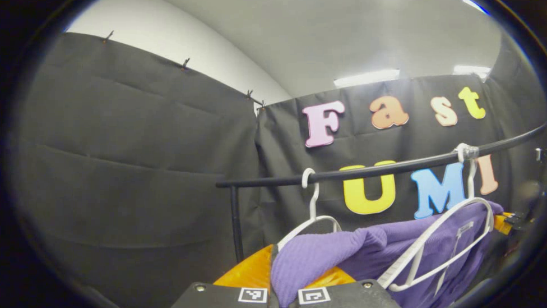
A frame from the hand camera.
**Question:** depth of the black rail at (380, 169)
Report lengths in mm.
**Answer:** 232

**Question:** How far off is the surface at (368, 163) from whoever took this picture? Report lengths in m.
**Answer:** 0.871

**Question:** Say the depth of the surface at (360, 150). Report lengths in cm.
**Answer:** 93.0

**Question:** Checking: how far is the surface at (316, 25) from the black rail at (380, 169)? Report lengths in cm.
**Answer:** 241.6

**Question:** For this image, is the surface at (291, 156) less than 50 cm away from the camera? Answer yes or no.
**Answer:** No.

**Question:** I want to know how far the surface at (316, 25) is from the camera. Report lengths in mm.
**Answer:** 1682

